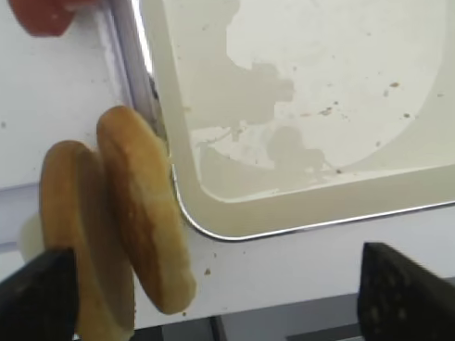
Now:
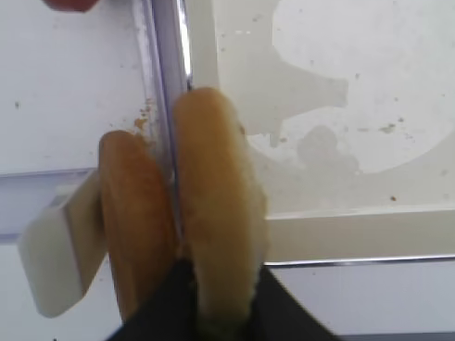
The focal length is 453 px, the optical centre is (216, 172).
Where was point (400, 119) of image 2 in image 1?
[335, 103]
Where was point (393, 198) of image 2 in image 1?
[338, 171]
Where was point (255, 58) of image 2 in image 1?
[208, 63]
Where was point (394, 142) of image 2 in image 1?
[333, 122]
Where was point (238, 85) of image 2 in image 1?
[196, 87]
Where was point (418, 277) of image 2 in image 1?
[371, 238]
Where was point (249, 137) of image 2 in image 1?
[211, 131]
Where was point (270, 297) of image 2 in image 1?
on the gripper
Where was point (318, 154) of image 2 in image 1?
[271, 140]
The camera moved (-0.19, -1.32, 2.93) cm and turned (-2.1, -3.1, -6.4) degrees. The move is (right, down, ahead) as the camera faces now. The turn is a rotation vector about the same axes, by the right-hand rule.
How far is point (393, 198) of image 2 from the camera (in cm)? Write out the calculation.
Same point in image 1: (338, 171)
Lens distortion: small
Without the rotation = (338, 171) rotated by (2.1, 3.1, 6.4) degrees = (365, 169)
Shift in y = 169 − 198 = -29 px
Pixels from centre = 169 − 172 = -3 px
Depth = (focal length × move down − pixels from centre × move ahead) ÷ shift = (453 × (-1.32) − (-3) × 2.93) ÷ (-29) = (-597.96 − (-8.79)) ÷ (-29) = -589.17 ÷ (-29) = 20.3 cm
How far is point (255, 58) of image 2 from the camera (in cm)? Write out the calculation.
Same point in image 1: (208, 63)
Lens distortion: small
Without the rotation = (208, 63) rotated by (2.1, 3.1, 6.4) degrees = (246, 46)
Shift in y = 46 − 58 = -12 px
Pixels from centre = 46 − 172 = -126 px
Depth = (focal length × move down − pixels from centre × move ahead) ÷ shift = (453 × (-1.32) − (-126) × 2.93) ÷ (-12) = (-597.96 − (-369.18)) ÷ (-12) = -228.78 ÷ (-12) = 19.1 cm
